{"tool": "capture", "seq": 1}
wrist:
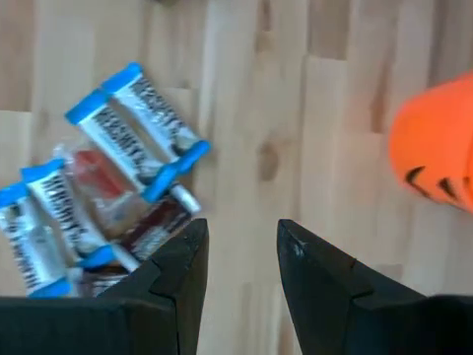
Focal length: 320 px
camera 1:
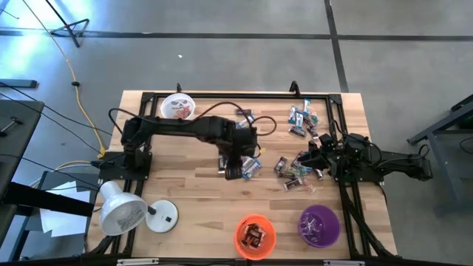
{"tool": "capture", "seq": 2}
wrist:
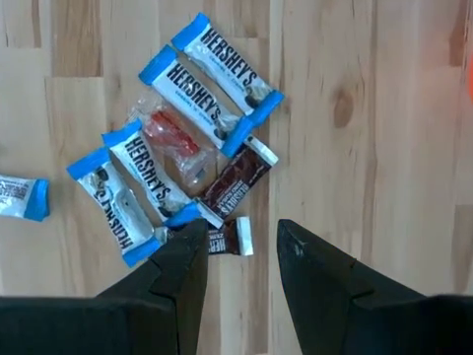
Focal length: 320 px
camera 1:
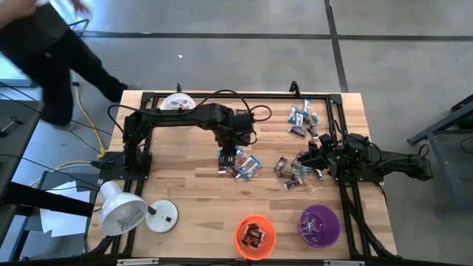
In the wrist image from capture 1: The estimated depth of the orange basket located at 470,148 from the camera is 21.7 centimetres.
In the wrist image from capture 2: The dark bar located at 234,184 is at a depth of 25.9 centimetres.
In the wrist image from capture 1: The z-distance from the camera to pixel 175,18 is 26.0 centimetres.
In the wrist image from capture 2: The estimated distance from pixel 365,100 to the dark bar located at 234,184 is 13.5 centimetres.
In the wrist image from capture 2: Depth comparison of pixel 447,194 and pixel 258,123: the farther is pixel 447,194.
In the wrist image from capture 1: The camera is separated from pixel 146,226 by 25.4 centimetres.
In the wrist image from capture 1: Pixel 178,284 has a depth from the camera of 6.2 centimetres.
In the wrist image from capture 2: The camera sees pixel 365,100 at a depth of 28.2 centimetres.
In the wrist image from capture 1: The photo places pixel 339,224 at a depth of 30.8 centimetres.
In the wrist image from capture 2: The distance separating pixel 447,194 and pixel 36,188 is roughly 35.8 centimetres.
